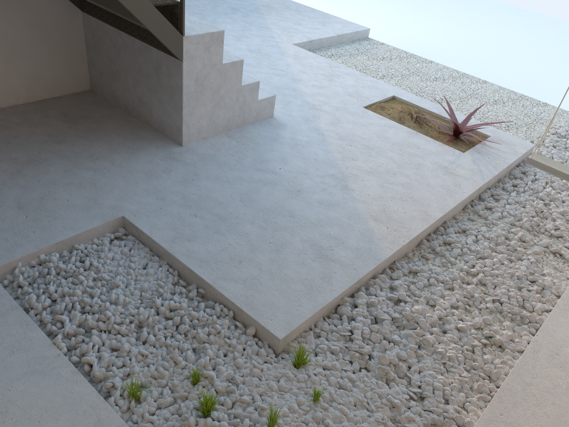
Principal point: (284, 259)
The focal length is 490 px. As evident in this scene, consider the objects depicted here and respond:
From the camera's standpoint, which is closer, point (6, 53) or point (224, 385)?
point (224, 385)

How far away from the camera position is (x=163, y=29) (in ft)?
9.28

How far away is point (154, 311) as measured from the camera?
7.60 ft

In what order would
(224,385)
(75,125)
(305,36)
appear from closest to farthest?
1. (224,385)
2. (75,125)
3. (305,36)

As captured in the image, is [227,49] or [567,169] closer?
[567,169]

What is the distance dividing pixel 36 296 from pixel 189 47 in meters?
1.75

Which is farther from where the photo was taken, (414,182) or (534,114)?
(534,114)

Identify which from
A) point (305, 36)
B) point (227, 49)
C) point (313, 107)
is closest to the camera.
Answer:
point (313, 107)

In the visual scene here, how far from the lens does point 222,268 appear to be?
2.50m

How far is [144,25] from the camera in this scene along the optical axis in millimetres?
2742

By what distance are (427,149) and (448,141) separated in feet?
1.19

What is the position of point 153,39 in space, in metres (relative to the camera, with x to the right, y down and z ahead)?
(-0.84, -1.41, 3.14)

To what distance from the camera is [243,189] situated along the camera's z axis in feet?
10.2

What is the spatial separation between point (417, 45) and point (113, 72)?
7.17 m

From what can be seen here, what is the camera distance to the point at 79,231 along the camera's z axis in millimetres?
2576

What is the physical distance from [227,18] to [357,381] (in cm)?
532

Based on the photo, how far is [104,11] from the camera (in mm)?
3368

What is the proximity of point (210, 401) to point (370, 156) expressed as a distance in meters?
2.42

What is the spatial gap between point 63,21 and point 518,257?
11.5ft

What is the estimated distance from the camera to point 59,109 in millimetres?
3592

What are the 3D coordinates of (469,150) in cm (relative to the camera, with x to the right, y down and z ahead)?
(152, -90, 403)

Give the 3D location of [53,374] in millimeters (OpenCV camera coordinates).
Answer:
(-928, 459, 1967)

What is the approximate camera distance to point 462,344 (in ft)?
8.06
